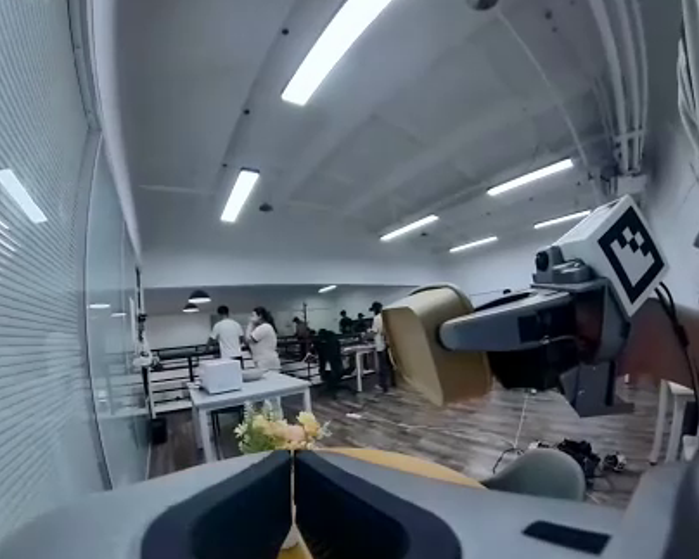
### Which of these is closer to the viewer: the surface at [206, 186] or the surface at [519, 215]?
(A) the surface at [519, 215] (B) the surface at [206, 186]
B

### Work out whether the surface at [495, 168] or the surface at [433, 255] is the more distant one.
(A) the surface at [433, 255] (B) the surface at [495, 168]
A

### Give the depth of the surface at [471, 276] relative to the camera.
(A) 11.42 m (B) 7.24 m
B

